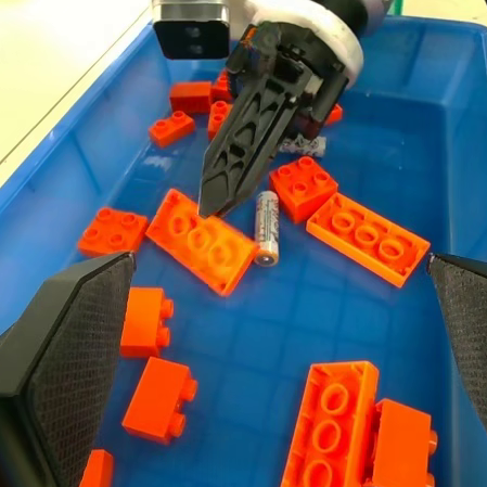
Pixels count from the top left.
<question>the orange brick at [154, 419], width</question>
<answer>20 millimeters</answer>
<question>Quick question, how long is the orange brick at [154, 419]?</question>
<answer>31 millimeters</answer>
